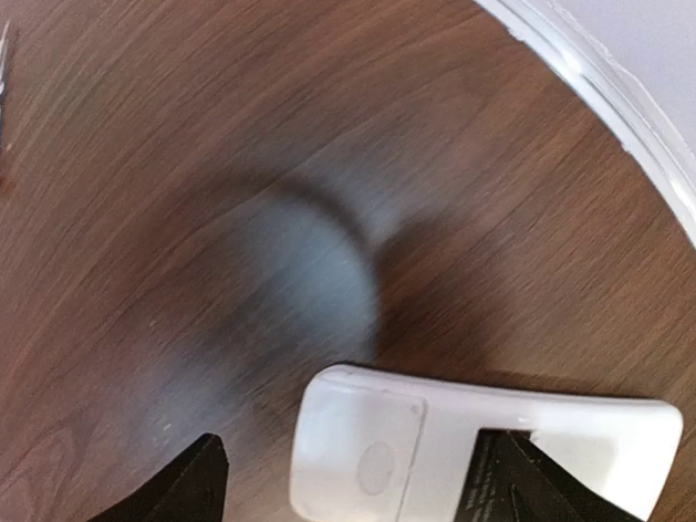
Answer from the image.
Not the pixel distance, the real one: how far is pixel x=273, y=324 from pixel x=422, y=147? A rough figure will do. Reply in plain English. The vector from pixel x=273, y=324 to pixel x=422, y=147 has a length of 0.08 m.
What's the depth to pixel x=571, y=222? A rough figure will do. Reply in plain English. Measured from the camera, pixel x=571, y=222 is 0.11 m away.
distance camera pixel x=273, y=324
A rough figure will do. Reply in plain English. From the viewpoint of this photo, pixel x=273, y=324 is 0.12 m away.
Pixel x=654, y=222 and pixel x=245, y=40: distance? A rough figure will do. Reply in plain English. Measured in 3D, the distance from pixel x=654, y=222 to pixel x=245, y=40 is 0.17 m.
